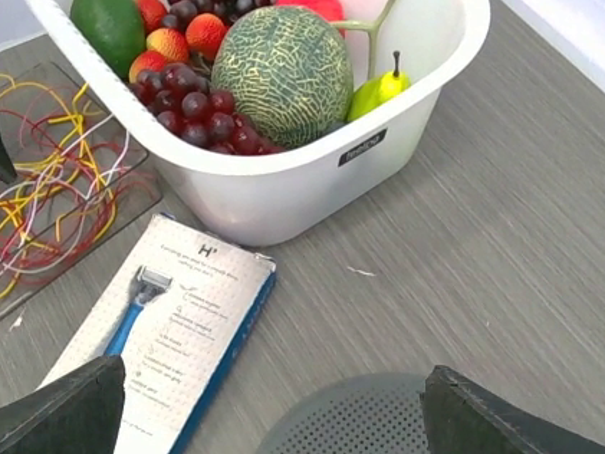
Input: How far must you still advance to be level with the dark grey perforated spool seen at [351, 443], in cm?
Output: 8.2 cm.
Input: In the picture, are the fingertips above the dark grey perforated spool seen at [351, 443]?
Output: Yes.
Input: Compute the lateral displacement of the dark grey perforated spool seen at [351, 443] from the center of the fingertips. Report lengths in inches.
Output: Right: 1.9 in.
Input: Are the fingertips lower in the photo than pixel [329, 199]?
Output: Yes.
